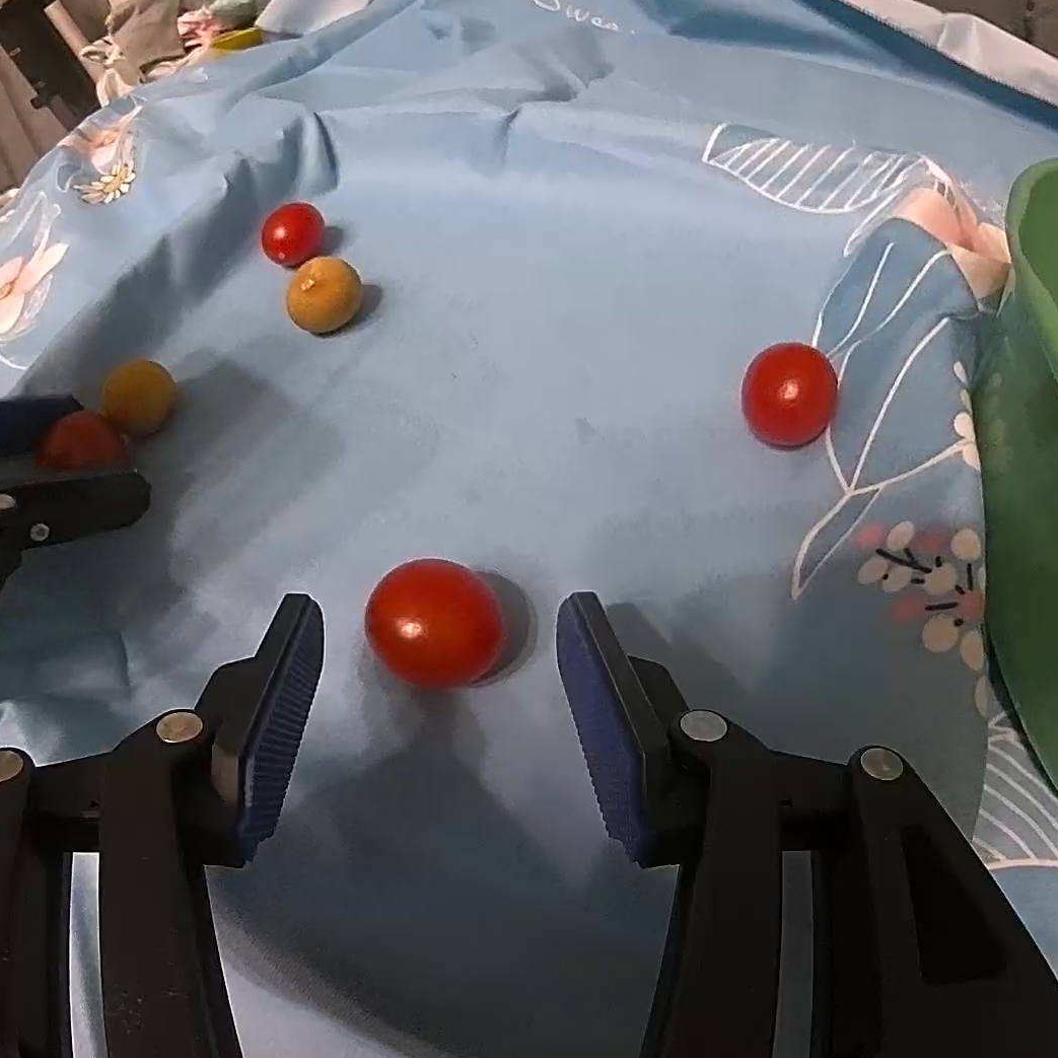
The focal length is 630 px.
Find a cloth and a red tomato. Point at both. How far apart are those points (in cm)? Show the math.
Cloth: at (600, 148), depth ≈ 22.7 cm
Red tomato: at (431, 615), depth ≈ 11.9 cm
Offset across the image ≈ 16.8 cm
Depth offset = 22.7 − 11.9 = 10.8 cm
Total distance = √(offset across the image² + depth offset²) = √(16.8² + 10.8²) = 20.0 cm
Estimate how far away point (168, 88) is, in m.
0.460
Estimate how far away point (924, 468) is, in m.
0.112
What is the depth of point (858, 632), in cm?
10.2
